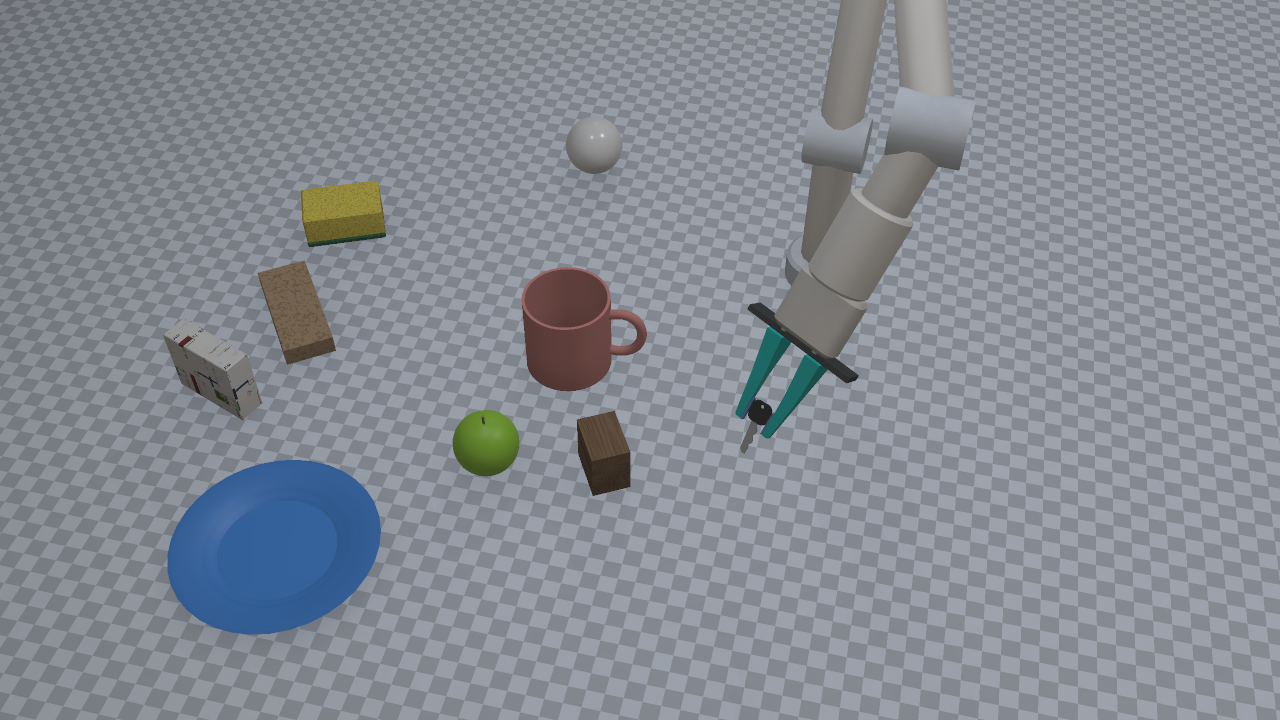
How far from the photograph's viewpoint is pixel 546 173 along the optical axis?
60.86 inches

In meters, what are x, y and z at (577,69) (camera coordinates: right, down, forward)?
(-0.081, -0.379, 1.690)

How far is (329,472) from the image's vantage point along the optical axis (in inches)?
48.20

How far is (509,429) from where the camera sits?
121.4 centimetres

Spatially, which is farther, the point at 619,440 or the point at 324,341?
the point at 324,341

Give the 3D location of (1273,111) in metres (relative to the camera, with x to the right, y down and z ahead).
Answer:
(0.800, -0.314, 1.637)

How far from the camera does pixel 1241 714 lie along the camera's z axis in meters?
1.076

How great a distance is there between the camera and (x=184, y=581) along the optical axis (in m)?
1.143

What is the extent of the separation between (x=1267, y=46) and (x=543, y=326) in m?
1.120

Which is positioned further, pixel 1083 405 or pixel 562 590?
pixel 1083 405

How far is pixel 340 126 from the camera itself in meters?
1.605

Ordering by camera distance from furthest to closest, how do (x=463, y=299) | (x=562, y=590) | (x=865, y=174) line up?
(x=865, y=174) > (x=463, y=299) > (x=562, y=590)

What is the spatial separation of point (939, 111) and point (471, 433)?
1.671ft

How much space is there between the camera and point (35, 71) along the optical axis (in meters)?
1.679

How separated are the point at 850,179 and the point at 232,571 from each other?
27.71 inches

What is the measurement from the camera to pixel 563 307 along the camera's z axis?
1343 millimetres

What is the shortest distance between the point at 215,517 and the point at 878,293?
719 millimetres

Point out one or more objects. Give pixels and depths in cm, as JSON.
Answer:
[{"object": "box", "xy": [213, 368], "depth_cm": 124.3}, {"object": "key", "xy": [756, 419], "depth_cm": 113.2}]
